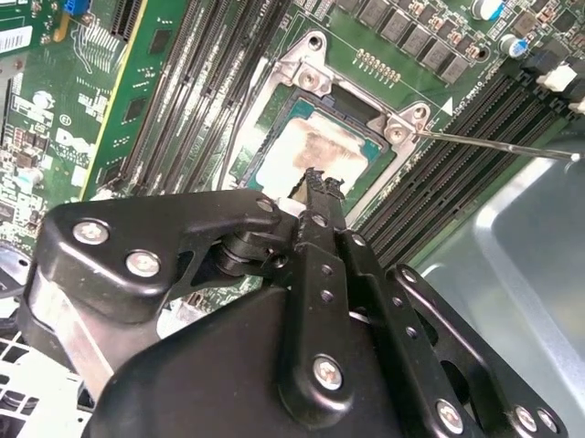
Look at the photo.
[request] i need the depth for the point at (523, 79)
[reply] The range from the camera to the point at (523, 79) is 0.141 meters.
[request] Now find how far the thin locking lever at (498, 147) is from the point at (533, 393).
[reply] The segment joining the point at (533, 393) and the thin locking lever at (498, 147) has a length of 0.075 meters.
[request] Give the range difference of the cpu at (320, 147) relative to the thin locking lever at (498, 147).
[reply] The difference in camera distance, the cpu at (320, 147) minus the thin locking lever at (498, 147), is 0.044 meters.
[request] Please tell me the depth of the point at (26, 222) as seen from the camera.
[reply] Relative to the camera, the point at (26, 222) sits at a depth of 0.203 meters.
